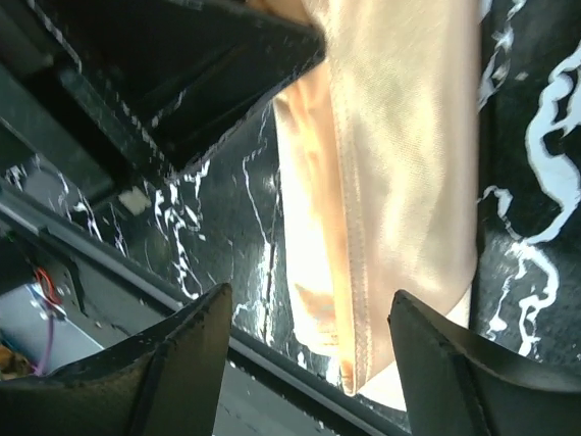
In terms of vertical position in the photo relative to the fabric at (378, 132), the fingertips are further down.
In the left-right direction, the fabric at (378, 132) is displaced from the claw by 1.2 inches to the right.
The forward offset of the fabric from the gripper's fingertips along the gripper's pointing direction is 2.3 inches.
